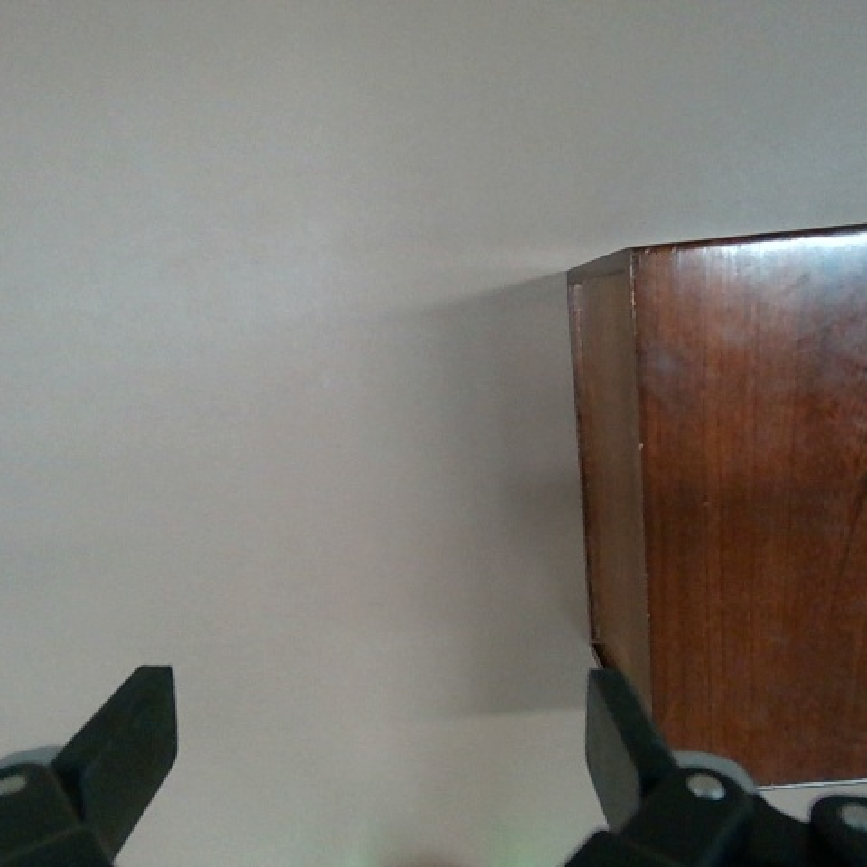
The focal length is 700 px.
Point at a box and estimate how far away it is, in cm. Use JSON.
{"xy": [797, 497], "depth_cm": 41.0}
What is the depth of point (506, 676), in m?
0.664
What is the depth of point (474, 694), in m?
0.668
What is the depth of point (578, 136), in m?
0.579
